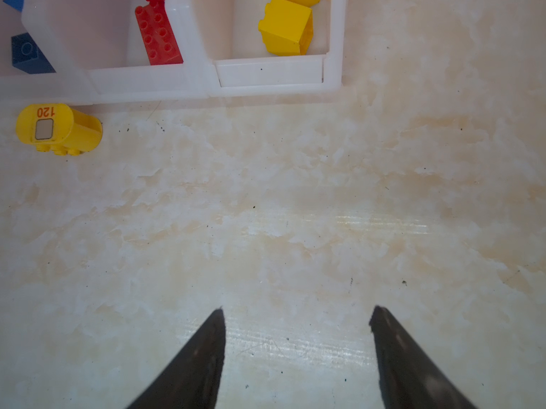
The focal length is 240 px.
<question>which way to nudge the arm for the blue lego at pixel (29, 60), left or right</question>
<answer>left</answer>
<question>How far from the tips of my gripper is the small red lego at pixel (151, 15) in cm?</question>
<answer>29.7 centimeters</answer>
<question>How much approach distance remains between the fingertips and the binned yellow brick at pixel (284, 27) in cm?</question>
<answer>18.5 centimeters</answer>
<question>Using the camera on the wrist, should the hand be nudged up or down to point right at the blue lego at pixel (29, 60)?</question>
<answer>up</answer>
